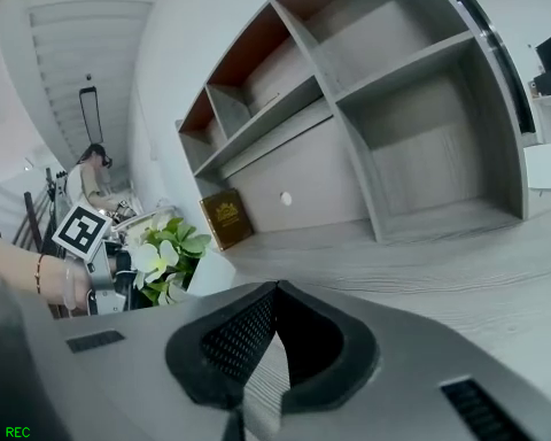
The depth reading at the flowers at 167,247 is 18 centimeters.
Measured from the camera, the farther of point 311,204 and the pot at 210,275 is point 311,204.
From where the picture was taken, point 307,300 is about 9 centimeters away.
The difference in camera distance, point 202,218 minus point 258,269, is 70 centimeters.
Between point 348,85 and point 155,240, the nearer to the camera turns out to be point 155,240.
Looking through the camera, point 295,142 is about 46 centimeters away.
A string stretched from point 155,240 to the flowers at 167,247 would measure 3 centimeters.
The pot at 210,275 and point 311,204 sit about 37 centimeters from each other.
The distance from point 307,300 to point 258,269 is 35 centimeters.
